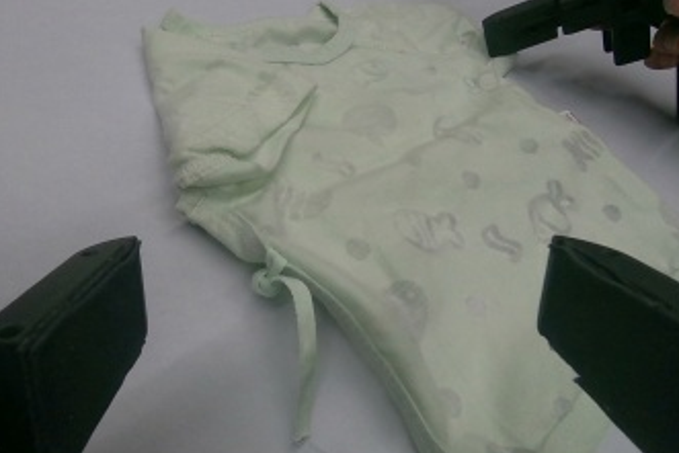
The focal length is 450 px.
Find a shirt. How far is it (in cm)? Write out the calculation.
Pixel: (394, 169)
Endpoints: (158, 23), (603, 433)
Size in pixels = sqrt((603 - 158)^2 + (433 - 23)^2) = 605 px
Actual size: about 24.9 cm
Depth = focal length * actual size / size in pixels = 450 * 24.9 / 605 = 18.5 cm
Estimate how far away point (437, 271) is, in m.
0.16
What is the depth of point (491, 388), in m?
0.14
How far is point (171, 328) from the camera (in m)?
0.13
